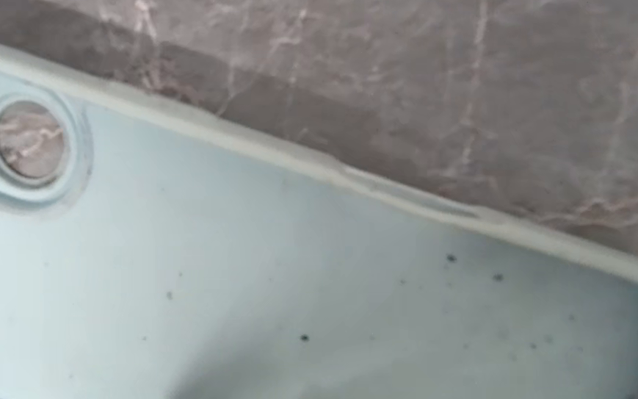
Is the light blue case seen at (x=186, y=287) less than 8 inches out from the lens? Yes
So how far away from us is the surface at (x=269, y=200) in this picture (inches)? 3.4 inches
Determine the distance from the surface at (x=269, y=200) to the surface at (x=243, y=358). I need it in inches. 1.2 inches
Less than 8.2 inches between the lens and the surface at (x=299, y=242)? Yes
What's the distance to the surface at (x=396, y=398) from the camera position (inches)? 3.9 inches
Is the surface at (x=608, y=263) less than 2 inches from the camera? No
